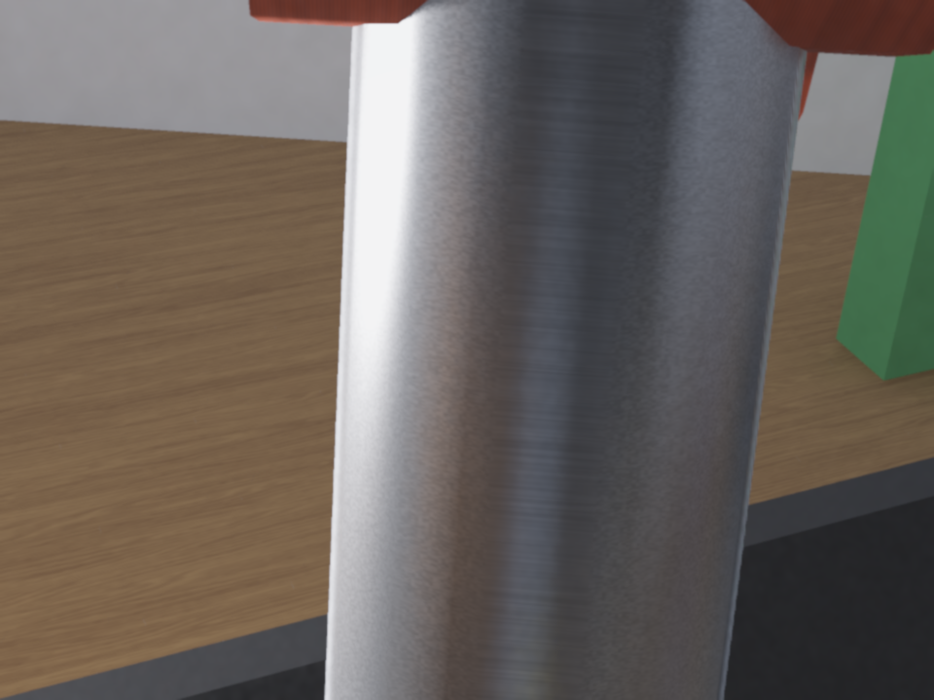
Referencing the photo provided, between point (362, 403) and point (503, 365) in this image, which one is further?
point (362, 403)

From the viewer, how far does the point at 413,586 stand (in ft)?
1.13

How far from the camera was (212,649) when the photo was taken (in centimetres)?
58.1

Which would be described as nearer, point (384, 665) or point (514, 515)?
point (514, 515)

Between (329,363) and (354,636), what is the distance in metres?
2.15

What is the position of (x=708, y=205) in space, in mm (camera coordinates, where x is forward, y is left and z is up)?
(315, -42, 25)

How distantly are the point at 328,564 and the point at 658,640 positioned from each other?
1.83 metres

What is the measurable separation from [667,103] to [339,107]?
2771 mm

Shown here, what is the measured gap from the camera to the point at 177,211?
283.6cm

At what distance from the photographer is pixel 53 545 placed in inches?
84.46

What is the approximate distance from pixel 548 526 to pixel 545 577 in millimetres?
10

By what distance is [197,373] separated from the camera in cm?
246.6

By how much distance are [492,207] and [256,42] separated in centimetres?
273.1

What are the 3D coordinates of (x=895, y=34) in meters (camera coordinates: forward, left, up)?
(0.313, -0.073, 0.054)

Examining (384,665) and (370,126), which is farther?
(384,665)

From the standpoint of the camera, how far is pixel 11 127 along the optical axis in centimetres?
303.5

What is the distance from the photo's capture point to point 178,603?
6.812 feet

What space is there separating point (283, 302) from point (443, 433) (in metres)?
2.32

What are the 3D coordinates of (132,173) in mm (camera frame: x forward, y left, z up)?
(2930, 536, 283)

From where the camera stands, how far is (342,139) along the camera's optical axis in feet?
10.08

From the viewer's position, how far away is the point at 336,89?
3.02 m
